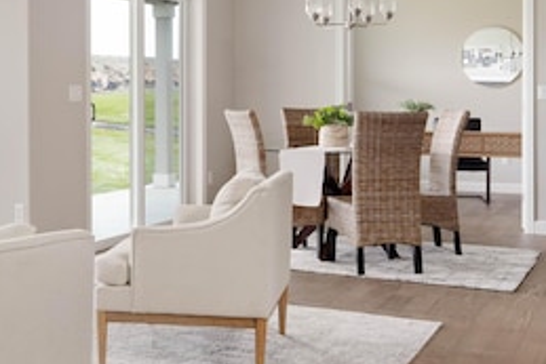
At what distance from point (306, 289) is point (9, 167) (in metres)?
2.05

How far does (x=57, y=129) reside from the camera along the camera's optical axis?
223 inches

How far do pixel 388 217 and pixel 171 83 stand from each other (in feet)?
9.12

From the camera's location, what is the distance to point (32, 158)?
17.8ft

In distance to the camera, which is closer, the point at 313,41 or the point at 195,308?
the point at 195,308

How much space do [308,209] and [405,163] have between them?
945 millimetres

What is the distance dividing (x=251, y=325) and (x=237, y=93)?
502cm

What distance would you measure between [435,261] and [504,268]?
449mm

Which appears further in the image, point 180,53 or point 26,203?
point 180,53

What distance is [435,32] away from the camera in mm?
10383

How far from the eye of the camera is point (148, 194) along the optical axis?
7.04 metres

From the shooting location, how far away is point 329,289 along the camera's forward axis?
4982mm

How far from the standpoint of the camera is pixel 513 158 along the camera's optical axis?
9.25m

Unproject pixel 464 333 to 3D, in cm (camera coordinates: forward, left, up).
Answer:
(409, -89, -70)

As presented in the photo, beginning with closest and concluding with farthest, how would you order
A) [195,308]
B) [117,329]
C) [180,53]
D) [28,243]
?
1. [28,243]
2. [195,308]
3. [117,329]
4. [180,53]

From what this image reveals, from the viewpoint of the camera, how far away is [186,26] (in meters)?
7.51

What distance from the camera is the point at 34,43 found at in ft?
17.7

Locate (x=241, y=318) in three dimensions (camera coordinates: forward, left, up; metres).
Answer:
(3.33, 0.12, -0.52)

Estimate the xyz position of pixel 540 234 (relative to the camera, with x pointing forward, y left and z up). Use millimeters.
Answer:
(7046, -2137, -419)

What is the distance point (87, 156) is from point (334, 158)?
1709 millimetres

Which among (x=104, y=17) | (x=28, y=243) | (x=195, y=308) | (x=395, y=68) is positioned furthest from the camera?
(x=395, y=68)

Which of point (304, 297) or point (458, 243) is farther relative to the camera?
point (458, 243)

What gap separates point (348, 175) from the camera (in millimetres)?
6298
